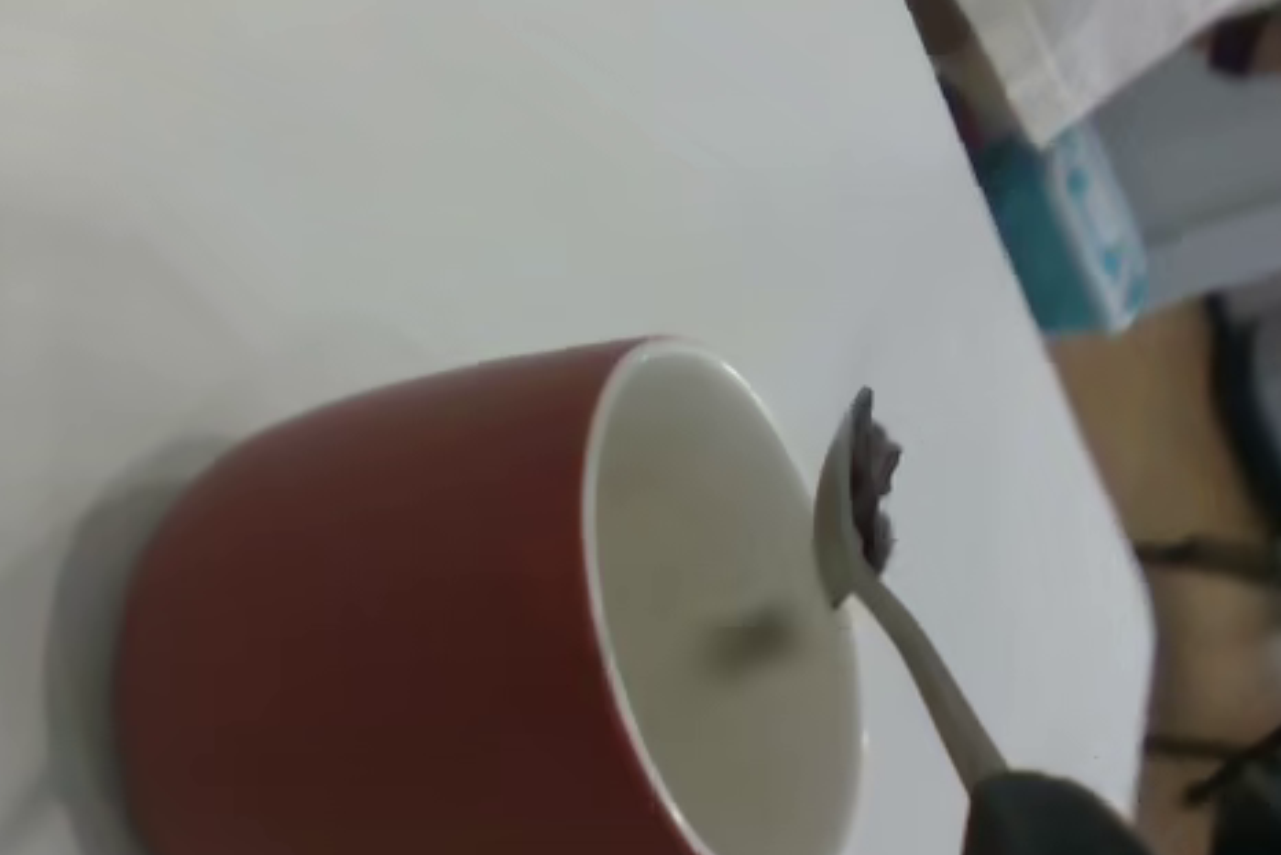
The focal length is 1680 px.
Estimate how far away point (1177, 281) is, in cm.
146.8
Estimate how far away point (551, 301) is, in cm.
39.2
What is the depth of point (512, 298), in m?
0.377
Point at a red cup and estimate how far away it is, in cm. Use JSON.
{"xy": [452, 743], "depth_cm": 20.5}
